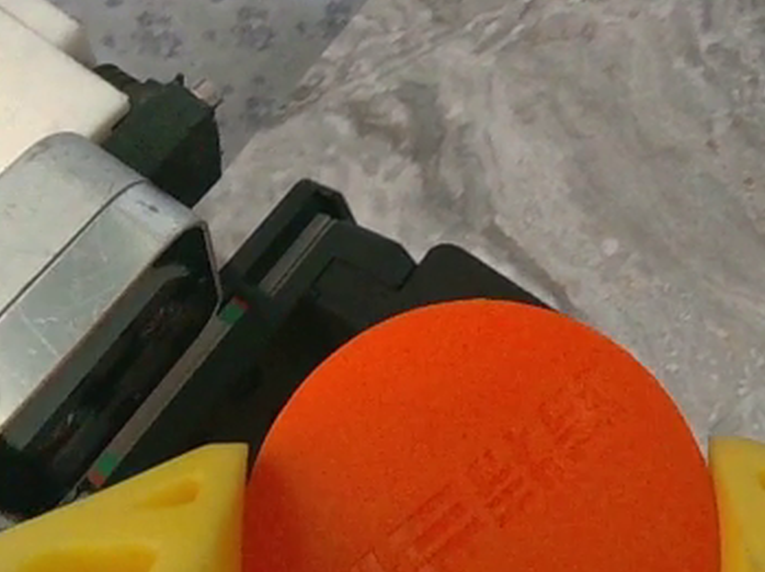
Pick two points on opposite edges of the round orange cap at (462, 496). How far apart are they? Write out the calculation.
Actual size ≈ 4.4 cm
Opposite edges: (246, 496), (713, 496)
Size in the image = 713 - 246 = 467 px
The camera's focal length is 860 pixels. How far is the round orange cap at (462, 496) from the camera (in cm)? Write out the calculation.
Distance from the camera = focal length · actual size / size in the image = 860 · 4.4 / 467 = 8.1 cm
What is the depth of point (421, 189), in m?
0.600
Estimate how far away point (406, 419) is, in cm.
8.6
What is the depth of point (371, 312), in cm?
16.1
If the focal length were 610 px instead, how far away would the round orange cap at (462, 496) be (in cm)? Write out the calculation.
Distance from the camera = focal length · actual size / size in the image = 610 · 4.4 / 467 = 5.7 cm
